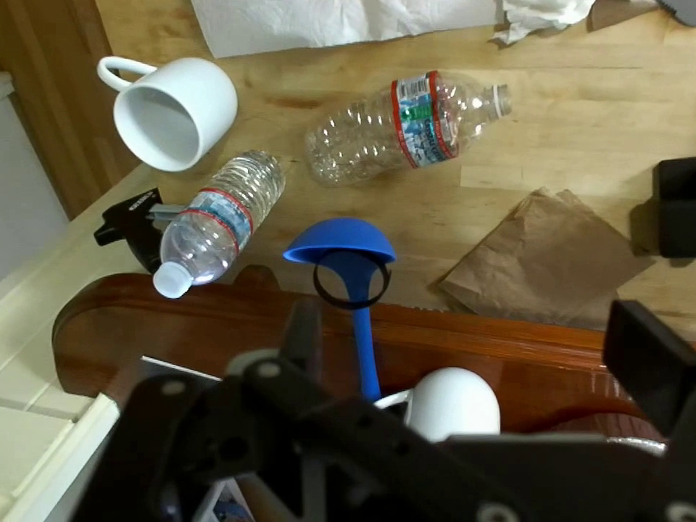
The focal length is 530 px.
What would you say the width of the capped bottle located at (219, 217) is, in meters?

The capped bottle located at (219, 217): about 0.061 m.

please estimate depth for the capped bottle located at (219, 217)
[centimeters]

I'd estimate 46.8 cm.

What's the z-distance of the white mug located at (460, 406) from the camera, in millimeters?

Around 430 mm.

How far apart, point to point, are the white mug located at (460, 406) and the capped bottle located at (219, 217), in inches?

approx 10.3 in

